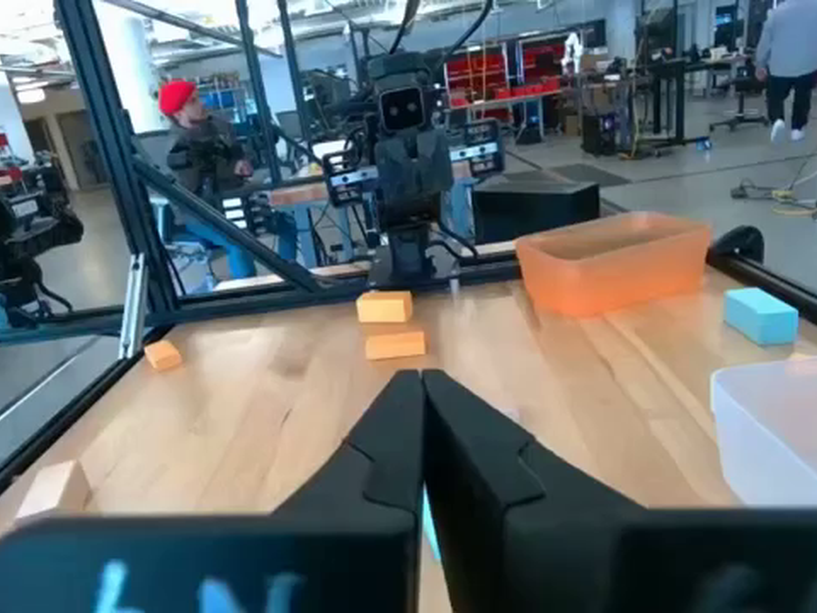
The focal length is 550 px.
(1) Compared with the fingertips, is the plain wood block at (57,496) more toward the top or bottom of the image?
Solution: bottom
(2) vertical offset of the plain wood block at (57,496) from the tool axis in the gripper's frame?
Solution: down by 0.206m
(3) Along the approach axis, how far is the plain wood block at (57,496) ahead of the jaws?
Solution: approx. 0.220m
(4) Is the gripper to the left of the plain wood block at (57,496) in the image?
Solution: no
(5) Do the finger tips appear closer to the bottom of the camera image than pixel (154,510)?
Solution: no
